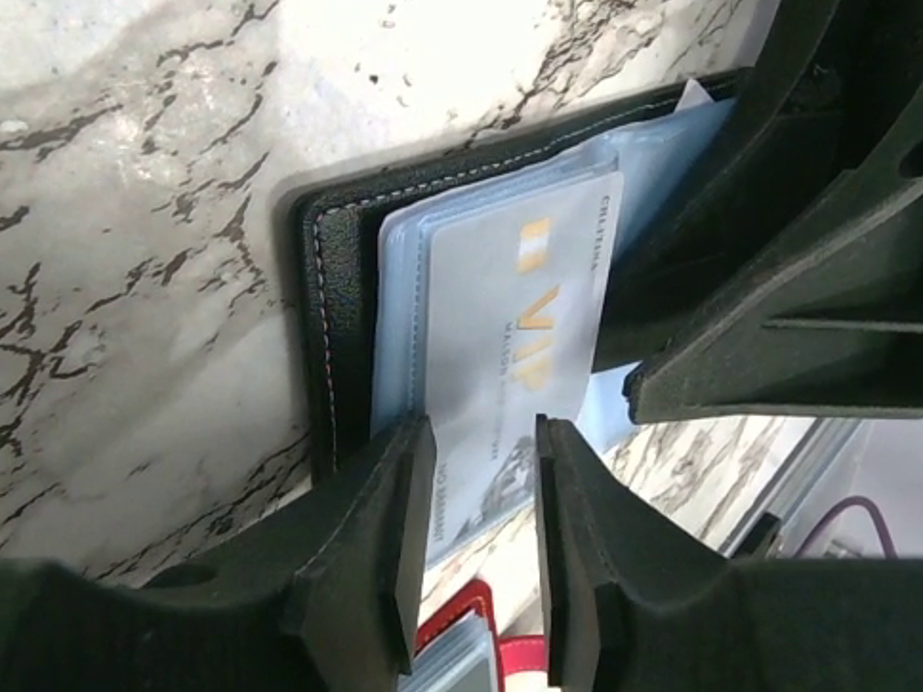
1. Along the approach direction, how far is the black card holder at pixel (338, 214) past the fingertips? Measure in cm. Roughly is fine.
1 cm
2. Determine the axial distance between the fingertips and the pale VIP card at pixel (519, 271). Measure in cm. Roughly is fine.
3 cm
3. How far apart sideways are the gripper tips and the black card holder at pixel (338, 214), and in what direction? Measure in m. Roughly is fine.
0.02 m left
